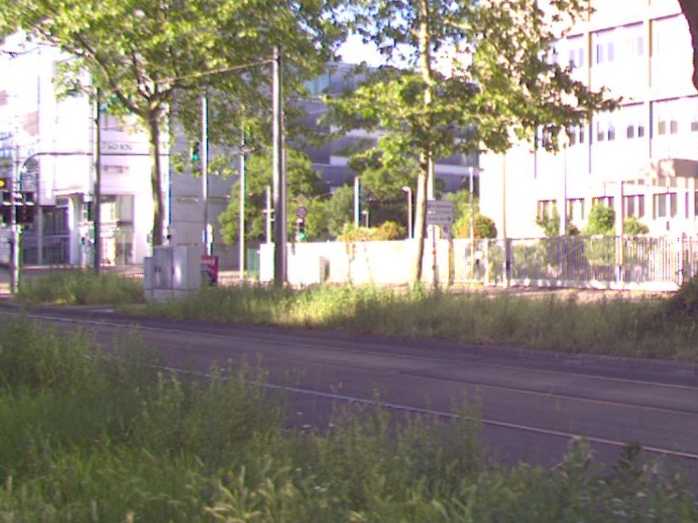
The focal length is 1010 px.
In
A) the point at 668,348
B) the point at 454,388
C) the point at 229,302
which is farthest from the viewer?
the point at 229,302

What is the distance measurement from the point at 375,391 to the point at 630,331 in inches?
160

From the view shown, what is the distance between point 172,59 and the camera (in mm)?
30095

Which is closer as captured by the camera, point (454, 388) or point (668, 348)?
point (454, 388)

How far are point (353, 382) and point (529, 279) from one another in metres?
32.4

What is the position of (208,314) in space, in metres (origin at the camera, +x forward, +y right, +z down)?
(22.23, -2.78, 1.09)

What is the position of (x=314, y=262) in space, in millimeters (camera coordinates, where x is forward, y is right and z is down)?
(51704, -1515, 27)

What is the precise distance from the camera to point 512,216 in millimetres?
64846

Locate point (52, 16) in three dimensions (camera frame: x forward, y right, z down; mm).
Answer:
(30482, -8014, -6700)

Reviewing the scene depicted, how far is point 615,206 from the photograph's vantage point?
190ft

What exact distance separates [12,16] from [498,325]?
1814cm

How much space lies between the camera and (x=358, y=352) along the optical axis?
1651cm

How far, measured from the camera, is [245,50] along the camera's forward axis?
2930 cm

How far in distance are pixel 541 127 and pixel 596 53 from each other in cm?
3667

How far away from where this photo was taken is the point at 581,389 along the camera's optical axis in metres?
11.2

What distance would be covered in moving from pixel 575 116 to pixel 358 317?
621 cm

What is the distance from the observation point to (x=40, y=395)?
877cm

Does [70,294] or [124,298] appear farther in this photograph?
[70,294]

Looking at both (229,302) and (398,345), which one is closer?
(398,345)

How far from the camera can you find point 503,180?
5534 cm

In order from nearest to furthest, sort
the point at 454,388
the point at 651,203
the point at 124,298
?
the point at 454,388 < the point at 124,298 < the point at 651,203

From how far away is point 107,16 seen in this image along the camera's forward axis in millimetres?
27488

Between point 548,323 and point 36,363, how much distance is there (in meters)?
7.10
